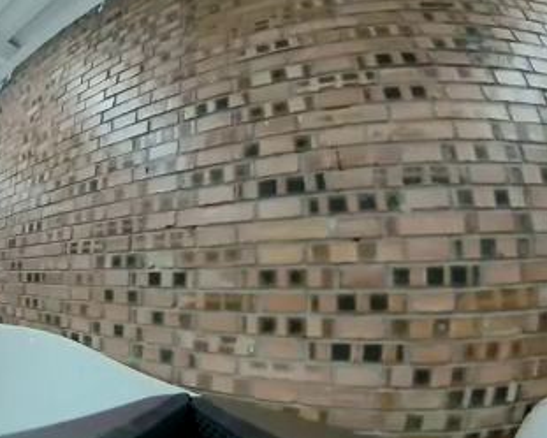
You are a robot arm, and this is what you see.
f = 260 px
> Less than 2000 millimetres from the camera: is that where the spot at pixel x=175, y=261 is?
Yes
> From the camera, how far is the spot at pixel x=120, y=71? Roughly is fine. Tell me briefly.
946 millimetres or so.
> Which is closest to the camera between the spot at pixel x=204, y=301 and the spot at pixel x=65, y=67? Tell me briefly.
The spot at pixel x=204, y=301 is closer.
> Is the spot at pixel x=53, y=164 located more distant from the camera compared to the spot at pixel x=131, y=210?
Yes
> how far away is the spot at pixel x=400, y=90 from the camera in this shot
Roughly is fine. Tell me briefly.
That's 723 millimetres.
